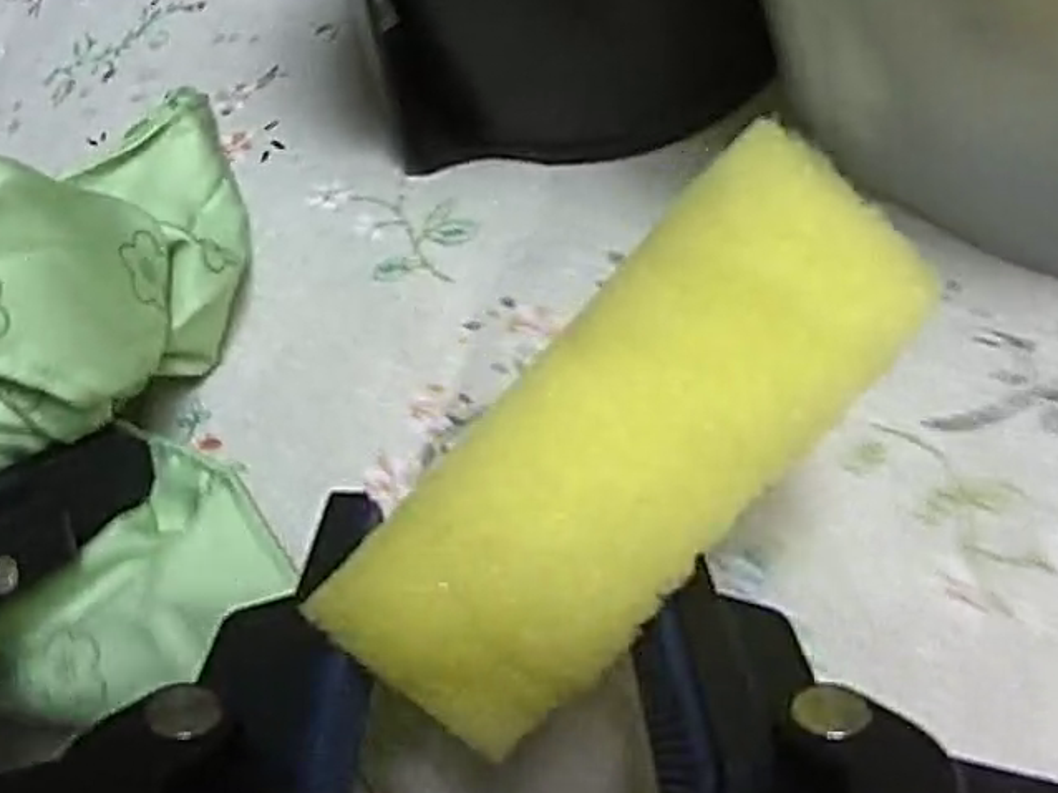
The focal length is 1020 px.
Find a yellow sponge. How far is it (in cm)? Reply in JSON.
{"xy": [766, 302], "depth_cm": 9.2}
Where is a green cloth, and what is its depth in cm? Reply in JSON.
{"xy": [30, 302], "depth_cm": 14.9}
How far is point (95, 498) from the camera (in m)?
0.160
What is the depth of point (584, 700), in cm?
13.5
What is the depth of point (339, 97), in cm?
22.5
